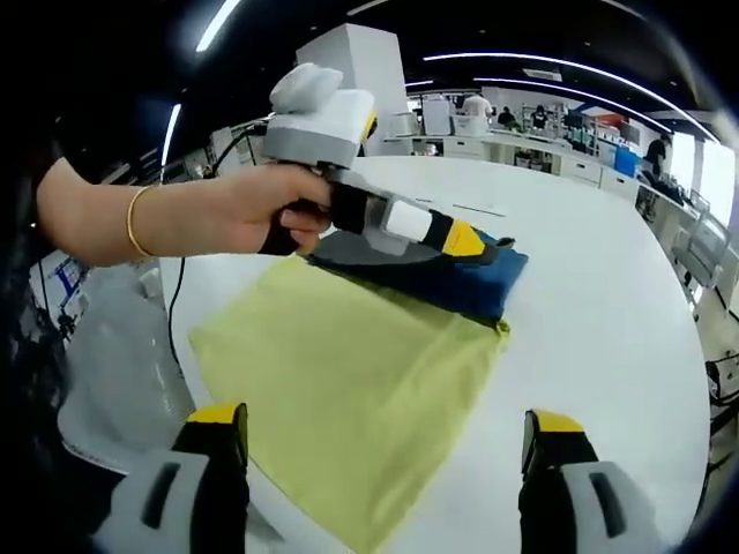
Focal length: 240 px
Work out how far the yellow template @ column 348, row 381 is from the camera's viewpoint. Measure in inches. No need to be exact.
I'd say 8 inches.
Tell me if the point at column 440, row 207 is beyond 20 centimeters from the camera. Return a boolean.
true
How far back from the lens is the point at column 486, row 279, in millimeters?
273 millimeters from the camera.
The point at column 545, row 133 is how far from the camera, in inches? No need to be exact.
Close to 137 inches.
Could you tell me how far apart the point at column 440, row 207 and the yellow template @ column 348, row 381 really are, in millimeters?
Just about 411 millimeters.
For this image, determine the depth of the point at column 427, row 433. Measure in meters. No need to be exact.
About 0.16 meters.
